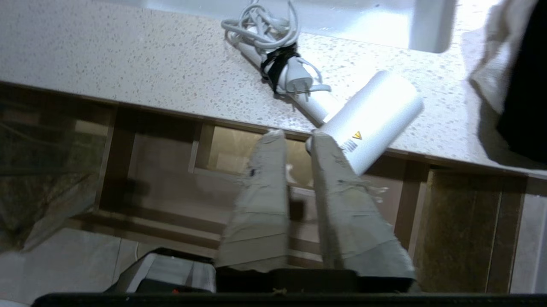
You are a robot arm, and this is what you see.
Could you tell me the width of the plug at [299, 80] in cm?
Roughly 3.0 cm.
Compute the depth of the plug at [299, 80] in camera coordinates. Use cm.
Roughly 33.9 cm.
